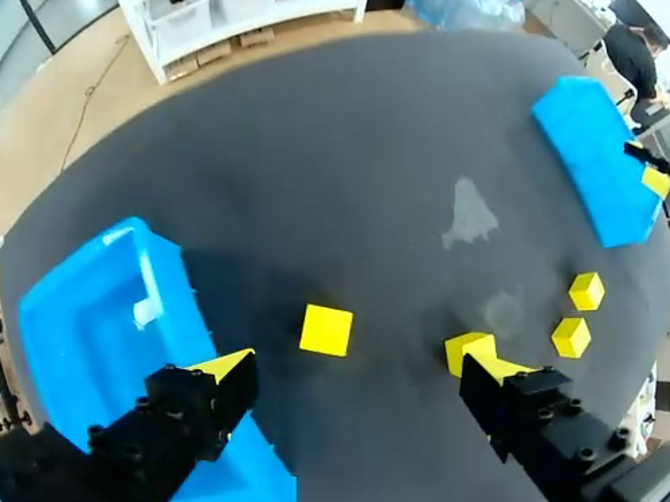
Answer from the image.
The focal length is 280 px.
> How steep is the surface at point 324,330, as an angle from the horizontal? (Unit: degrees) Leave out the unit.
2
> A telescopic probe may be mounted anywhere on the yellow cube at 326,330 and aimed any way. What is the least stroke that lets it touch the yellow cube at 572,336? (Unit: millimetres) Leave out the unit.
217
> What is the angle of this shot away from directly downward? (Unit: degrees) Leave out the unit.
12
